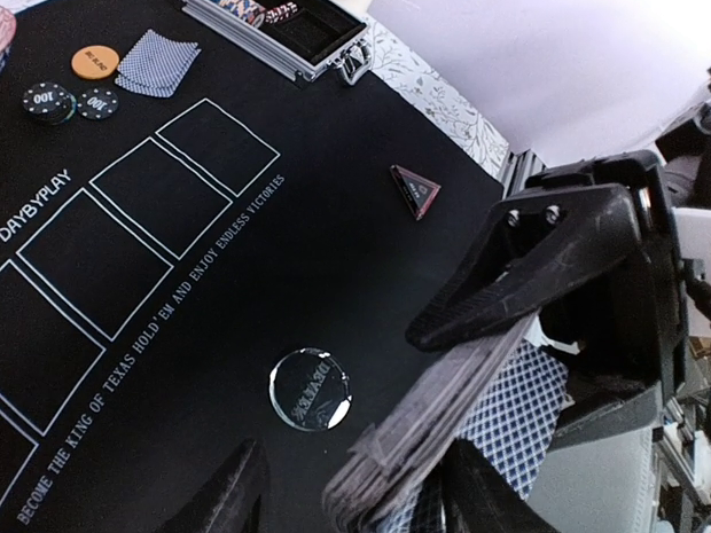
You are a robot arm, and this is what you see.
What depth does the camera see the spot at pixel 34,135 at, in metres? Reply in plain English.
Looking through the camera, the spot at pixel 34,135 is about 0.227 metres away.
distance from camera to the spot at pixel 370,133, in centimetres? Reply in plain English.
The spot at pixel 370,133 lies at roughly 43.9 centimetres from the camera.
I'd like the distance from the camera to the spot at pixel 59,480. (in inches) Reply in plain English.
In this image, the depth of the spot at pixel 59,480 is roughly 6.2 inches.
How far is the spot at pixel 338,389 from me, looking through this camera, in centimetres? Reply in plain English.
The range from the camera to the spot at pixel 338,389 is 28.2 centimetres.
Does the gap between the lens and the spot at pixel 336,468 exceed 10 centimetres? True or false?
True
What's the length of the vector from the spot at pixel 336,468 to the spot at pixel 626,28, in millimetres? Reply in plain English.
Straight-line distance, the spot at pixel 336,468 to the spot at pixel 626,28: 747 millimetres.
